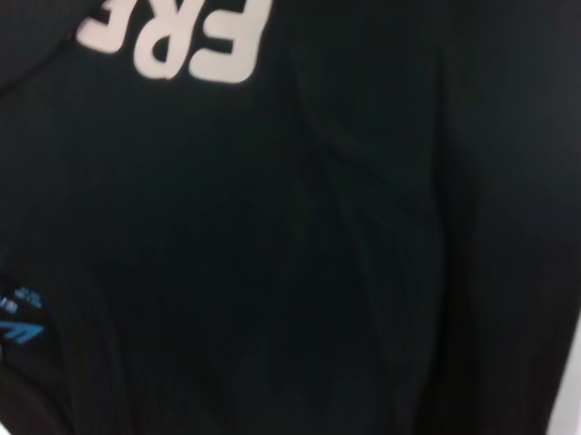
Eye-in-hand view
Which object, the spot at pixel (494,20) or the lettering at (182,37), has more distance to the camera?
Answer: lettering at (182,37)
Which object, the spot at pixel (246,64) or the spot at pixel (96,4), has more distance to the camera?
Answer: spot at pixel (96,4)
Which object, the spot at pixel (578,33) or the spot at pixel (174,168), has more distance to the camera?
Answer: spot at pixel (174,168)
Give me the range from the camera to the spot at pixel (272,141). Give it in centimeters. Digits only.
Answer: 26.1
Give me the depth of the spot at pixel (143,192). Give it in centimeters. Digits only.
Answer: 28.4
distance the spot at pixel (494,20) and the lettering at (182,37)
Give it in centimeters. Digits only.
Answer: 14.8
